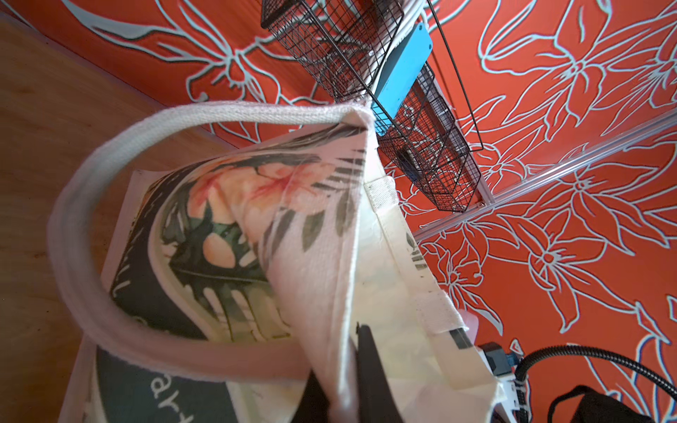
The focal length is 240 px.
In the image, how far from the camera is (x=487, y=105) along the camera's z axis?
56.4cm

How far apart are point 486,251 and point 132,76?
1071 mm

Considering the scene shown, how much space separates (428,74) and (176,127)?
43.7cm

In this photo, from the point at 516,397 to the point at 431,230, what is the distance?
0.735 meters

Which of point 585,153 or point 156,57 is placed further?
point 585,153

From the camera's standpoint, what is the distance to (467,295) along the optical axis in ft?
2.856

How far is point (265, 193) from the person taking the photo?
4.51 inches

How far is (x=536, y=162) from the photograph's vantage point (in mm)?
781

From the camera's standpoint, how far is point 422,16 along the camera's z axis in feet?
1.175

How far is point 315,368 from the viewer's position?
6.9cm

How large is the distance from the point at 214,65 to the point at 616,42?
2.613 ft

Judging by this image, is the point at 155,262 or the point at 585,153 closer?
the point at 155,262

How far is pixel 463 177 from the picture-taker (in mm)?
765

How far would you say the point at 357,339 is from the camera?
0.256 ft

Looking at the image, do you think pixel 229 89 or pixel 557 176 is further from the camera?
pixel 557 176

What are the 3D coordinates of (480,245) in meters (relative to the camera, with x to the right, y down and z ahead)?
(0.521, 0.145, 0.896)

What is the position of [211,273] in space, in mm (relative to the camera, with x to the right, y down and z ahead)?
(-67, 33, 121)

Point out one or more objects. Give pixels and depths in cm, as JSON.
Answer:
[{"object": "canvas bag", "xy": [330, 256], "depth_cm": 8.6}]
